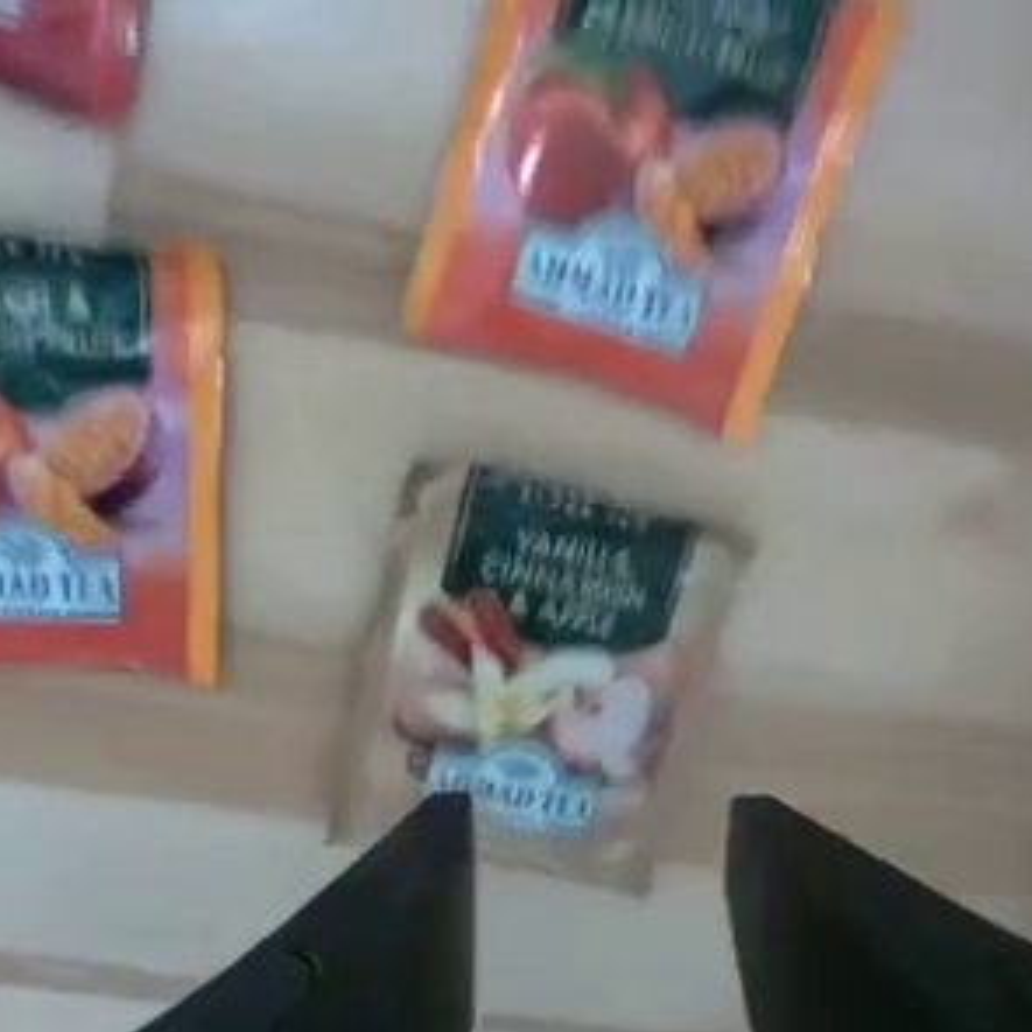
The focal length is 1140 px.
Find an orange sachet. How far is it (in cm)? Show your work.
Pixel: (655, 117)
Opposite edges: (462, 107), (822, 223)
Span in pixels = √((822 − 462)² + (223 − 107)²) = 378 px
Actual span ≈ 6.4 cm
Depth = focal length × actual span ÷ span in pixels = 1140 × 6.4 ÷ 378 = 19.3 cm
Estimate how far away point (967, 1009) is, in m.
0.065
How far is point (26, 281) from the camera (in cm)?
18.6
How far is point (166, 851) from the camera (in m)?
0.217
